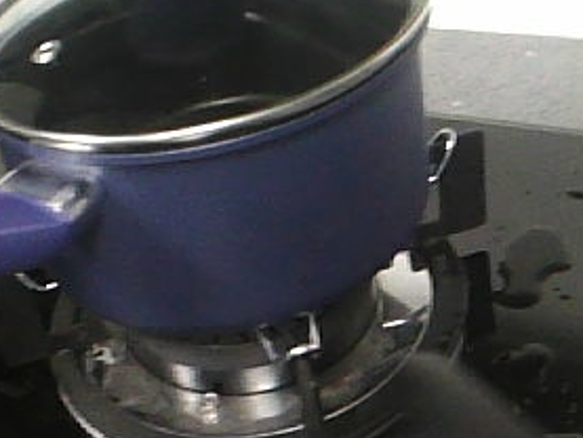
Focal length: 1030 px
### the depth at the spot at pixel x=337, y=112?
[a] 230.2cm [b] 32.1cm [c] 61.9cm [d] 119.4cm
[b] 32.1cm

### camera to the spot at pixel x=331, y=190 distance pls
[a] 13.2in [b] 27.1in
[a] 13.2in

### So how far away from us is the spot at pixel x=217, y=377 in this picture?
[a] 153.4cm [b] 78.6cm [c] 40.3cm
[c] 40.3cm

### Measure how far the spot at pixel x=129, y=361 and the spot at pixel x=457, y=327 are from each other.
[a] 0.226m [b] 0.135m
[b] 0.135m

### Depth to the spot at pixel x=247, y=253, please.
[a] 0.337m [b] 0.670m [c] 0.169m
[a] 0.337m

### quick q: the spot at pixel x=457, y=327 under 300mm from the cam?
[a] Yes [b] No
[b] No

